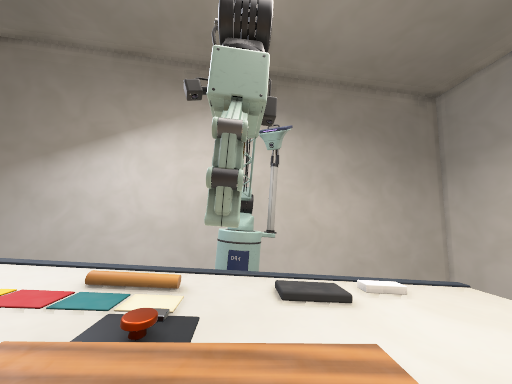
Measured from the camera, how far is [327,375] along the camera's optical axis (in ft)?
0.855

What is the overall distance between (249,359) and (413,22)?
9.059 feet

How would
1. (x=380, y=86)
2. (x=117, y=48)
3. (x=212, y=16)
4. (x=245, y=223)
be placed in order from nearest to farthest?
(x=245, y=223) < (x=212, y=16) < (x=117, y=48) < (x=380, y=86)

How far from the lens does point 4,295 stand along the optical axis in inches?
17.47

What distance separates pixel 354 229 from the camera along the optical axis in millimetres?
2277

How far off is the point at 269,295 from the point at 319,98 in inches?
102.58

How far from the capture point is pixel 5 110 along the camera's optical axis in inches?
82.40

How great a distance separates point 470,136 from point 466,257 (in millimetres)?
1422

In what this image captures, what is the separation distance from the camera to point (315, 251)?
86.35 inches

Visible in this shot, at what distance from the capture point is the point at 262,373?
0.838 ft

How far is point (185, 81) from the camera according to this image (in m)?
0.276

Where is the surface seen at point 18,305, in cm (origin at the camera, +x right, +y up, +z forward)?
(-51.5, -24.6, 40.5)

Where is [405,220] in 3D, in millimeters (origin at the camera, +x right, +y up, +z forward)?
(1889, -360, 2357)

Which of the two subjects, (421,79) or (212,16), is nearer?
(212,16)

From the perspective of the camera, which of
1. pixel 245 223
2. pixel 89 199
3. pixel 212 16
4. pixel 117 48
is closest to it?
pixel 245 223

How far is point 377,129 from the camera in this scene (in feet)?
8.232

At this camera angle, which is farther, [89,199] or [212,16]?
[89,199]

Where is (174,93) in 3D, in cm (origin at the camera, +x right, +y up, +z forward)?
(-100.9, 122.0, 231.1)

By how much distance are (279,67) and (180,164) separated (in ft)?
5.660

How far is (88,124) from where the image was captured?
2.157m

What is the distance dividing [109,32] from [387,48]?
303.4 cm

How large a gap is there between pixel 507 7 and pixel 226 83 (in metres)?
2.895

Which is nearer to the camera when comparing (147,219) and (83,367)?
(83,367)
